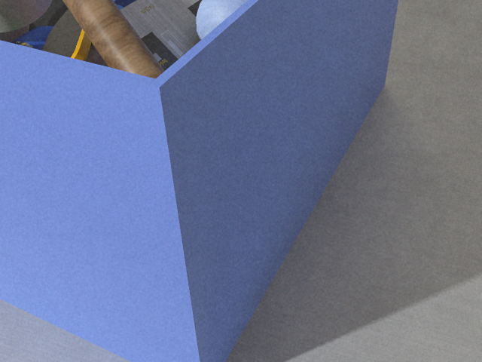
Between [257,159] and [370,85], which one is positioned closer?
[257,159]

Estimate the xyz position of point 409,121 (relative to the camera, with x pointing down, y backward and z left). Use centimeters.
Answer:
(-5.9, -55.1, -16.9)

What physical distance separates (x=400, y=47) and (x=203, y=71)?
0.508m

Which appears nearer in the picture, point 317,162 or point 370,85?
point 317,162

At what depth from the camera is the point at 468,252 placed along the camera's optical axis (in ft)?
1.377

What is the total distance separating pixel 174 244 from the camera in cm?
25.1

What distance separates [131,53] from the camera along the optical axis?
304mm

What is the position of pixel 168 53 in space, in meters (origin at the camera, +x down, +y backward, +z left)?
(-0.085, -0.369, 0.049)

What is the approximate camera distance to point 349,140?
0.514 meters

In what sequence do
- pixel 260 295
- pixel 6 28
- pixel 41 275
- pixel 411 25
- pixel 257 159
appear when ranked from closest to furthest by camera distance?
pixel 257 159 → pixel 41 275 → pixel 260 295 → pixel 6 28 → pixel 411 25

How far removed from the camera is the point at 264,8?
0.845 ft

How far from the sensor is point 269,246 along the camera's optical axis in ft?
1.230

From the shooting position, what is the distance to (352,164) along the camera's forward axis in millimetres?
504

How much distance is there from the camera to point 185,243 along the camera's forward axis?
251 millimetres

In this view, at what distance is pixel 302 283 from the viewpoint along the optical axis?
15.83 inches

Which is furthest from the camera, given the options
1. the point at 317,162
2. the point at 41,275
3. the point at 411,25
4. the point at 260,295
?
the point at 411,25

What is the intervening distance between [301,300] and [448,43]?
433 millimetres

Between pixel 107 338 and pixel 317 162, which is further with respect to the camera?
pixel 317 162

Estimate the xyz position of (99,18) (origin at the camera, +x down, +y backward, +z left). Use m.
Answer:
(-0.093, -0.314, 0.081)

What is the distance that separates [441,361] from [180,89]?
0.843ft

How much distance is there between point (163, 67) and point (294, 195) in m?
0.127

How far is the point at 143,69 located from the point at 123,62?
13 millimetres

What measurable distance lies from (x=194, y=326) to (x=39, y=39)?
375 mm
